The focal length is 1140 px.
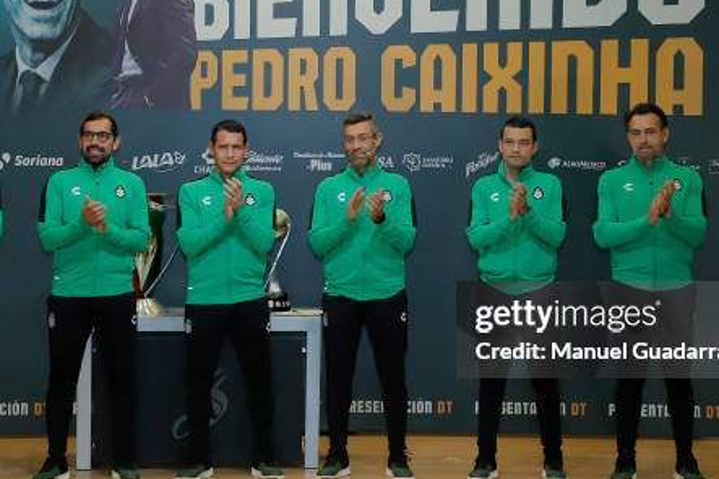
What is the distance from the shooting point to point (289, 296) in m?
6.28

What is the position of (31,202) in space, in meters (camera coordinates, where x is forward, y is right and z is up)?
(6.17, -1.77, 0.20)

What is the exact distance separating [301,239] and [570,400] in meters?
1.73

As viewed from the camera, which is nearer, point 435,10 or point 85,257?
point 85,257

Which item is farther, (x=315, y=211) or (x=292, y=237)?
(x=292, y=237)

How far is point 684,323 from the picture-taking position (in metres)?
5.19

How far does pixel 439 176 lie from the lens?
627 cm

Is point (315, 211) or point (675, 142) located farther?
point (675, 142)

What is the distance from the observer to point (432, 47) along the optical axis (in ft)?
20.5

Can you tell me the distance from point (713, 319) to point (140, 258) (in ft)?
10.3

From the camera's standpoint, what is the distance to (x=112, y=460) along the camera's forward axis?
205 inches

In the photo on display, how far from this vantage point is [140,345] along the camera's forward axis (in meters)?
5.32

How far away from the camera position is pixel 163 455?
5.36 metres

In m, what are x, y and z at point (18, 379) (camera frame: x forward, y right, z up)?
(6.19, -1.84, -0.75)

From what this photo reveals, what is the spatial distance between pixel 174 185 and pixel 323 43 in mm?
1129

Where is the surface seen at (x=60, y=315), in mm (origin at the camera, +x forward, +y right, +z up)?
(4988, -1302, -332)

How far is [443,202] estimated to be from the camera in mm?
6284

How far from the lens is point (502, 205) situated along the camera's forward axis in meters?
5.18

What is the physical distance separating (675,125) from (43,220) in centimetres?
340

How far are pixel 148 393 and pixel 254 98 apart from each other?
179cm

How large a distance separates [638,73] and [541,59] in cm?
54
